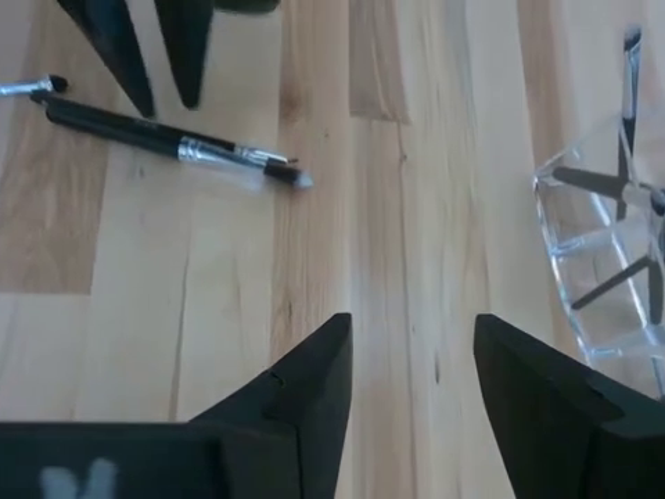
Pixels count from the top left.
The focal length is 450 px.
**State the gripper-frame displacement from the fingertips to the makeup brush seen at [51, 83]. Give it in meters. Use a full sentence.**
My fingers reach the makeup brush seen at [51, 83] once I move 0.176 metres left, 0.056 metres up and 0.149 metres forward.

